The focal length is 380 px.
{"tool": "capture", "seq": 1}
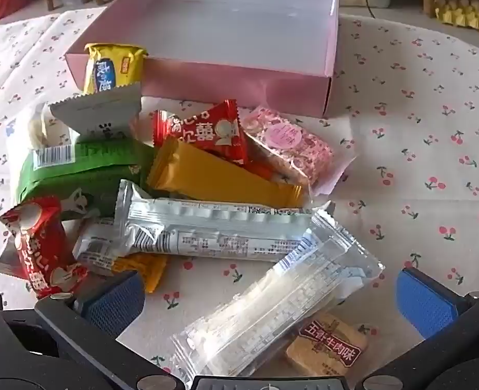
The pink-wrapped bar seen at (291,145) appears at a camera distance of 0.28 m.
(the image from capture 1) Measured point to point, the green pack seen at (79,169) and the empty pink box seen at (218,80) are 0.14 m apart.
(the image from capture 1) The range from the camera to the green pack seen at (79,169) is 0.24 m.
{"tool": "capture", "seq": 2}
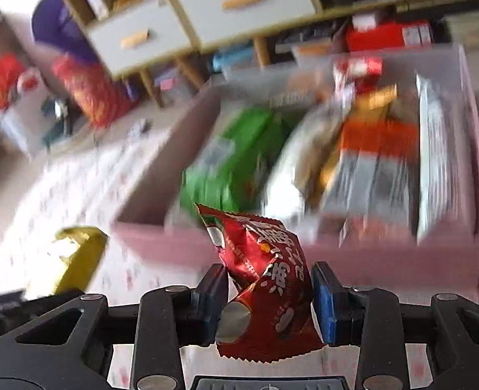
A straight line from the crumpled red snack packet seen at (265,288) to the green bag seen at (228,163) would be 0.16 m long.
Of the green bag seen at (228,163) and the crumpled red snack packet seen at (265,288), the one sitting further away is the green bag.
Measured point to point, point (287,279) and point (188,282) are 0.16 m apart.
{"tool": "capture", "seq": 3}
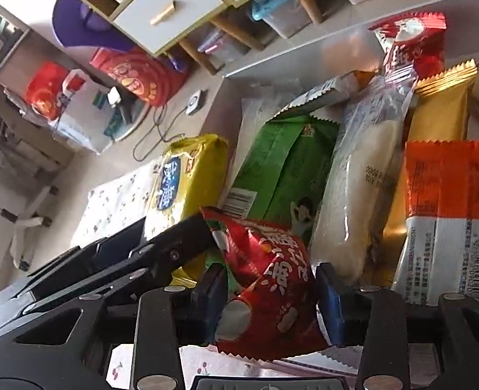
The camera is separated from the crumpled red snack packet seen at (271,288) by 0.12 m.
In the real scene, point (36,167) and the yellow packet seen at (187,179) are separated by 2.68 m, point to point.
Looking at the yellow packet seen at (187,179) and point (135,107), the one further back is point (135,107).
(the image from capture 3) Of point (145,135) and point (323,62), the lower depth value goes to point (323,62).
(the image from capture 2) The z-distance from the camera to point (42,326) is 0.08 m.
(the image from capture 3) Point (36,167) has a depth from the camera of 2.47 m.
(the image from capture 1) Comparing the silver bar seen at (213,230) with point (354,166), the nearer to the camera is the silver bar seen at (213,230).
